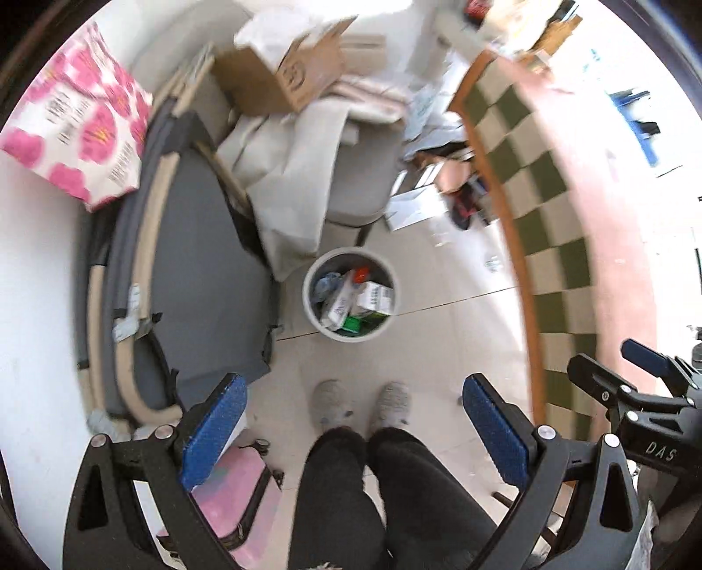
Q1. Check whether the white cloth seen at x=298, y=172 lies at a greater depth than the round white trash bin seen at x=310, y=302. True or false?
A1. False.

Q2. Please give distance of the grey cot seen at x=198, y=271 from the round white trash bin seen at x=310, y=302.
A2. 36.4 cm.

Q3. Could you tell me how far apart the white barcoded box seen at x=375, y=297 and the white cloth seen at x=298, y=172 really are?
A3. 36.8 cm.

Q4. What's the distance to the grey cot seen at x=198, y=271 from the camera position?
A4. 35.9 cm.

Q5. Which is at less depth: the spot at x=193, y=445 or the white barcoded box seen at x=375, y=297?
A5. The spot at x=193, y=445.

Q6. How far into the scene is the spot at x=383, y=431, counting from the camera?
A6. 78.6 cm.

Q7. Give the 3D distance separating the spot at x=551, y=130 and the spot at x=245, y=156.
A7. 55.5 cm.

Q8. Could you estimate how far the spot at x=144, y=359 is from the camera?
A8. 24.7 cm.

